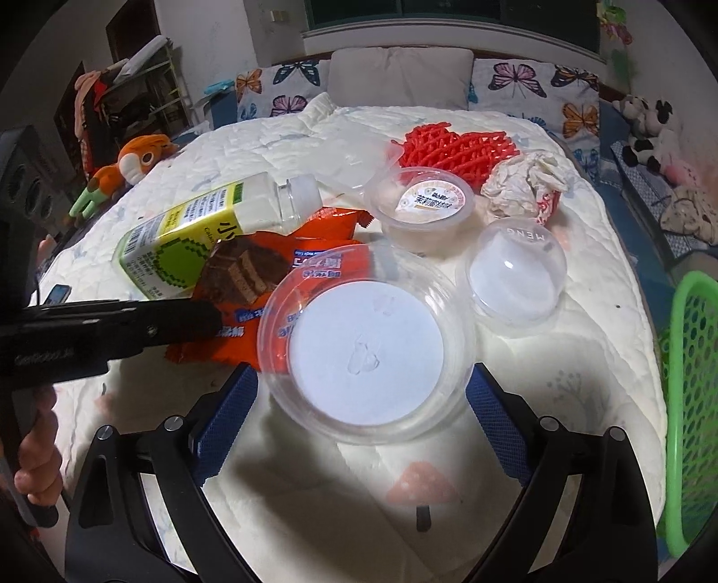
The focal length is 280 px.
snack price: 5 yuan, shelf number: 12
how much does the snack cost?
5 yuan

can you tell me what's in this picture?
a gripper is over a pale quilted cover with clear plastic containers, a bottle, an orange snack wrapper and some red netting on it, with butterfly-print cushions and stuffed toys in the background.

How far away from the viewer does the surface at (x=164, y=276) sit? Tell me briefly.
About 0.159 m from the camera.

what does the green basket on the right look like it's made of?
it looks like it's made of plastic.

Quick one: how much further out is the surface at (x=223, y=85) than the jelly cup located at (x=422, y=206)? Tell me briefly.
That's about 0.965 m.

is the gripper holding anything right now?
no, its jaws are open and don't seem to be gripping anything.

